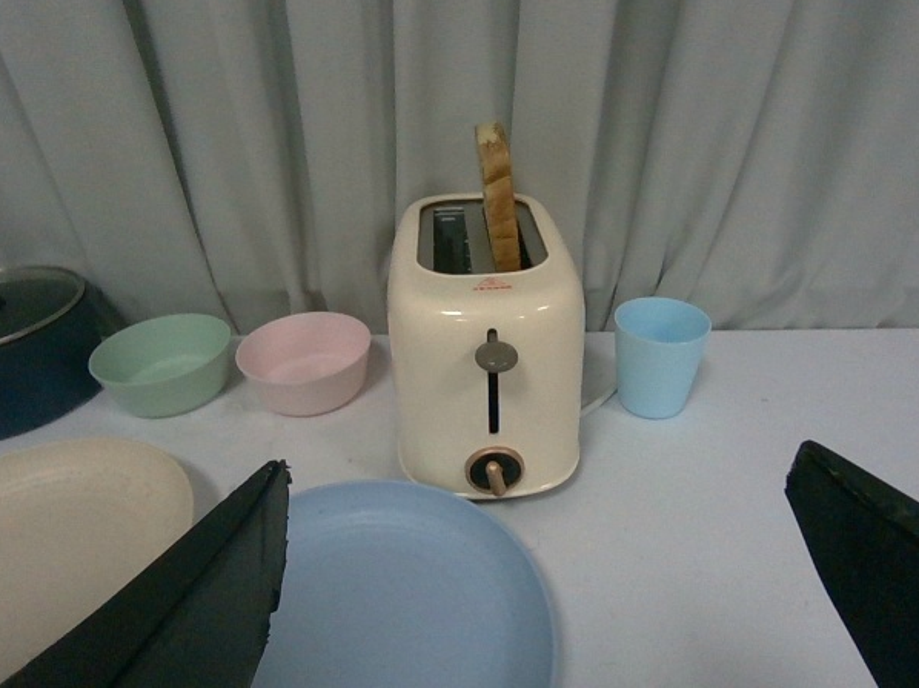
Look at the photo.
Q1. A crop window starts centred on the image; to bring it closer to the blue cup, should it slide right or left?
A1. right

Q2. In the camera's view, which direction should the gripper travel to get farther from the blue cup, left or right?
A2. left

